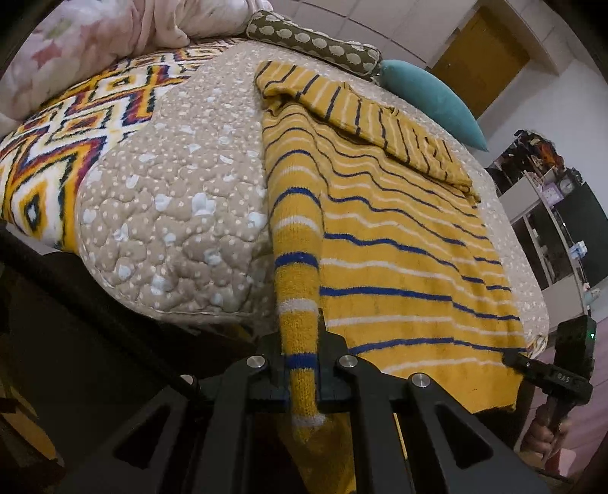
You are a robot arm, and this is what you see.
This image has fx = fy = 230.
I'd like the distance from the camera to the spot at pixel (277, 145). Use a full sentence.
The range from the camera to the spot at pixel (277, 145) is 18.0 cm.
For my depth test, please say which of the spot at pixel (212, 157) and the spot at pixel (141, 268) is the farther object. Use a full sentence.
Comparing the spot at pixel (212, 157) with the spot at pixel (141, 268), the object at greater depth is the spot at pixel (212, 157).
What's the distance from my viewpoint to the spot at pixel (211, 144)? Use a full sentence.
In this image, the depth of the spot at pixel (211, 144) is roughly 17.3 cm.
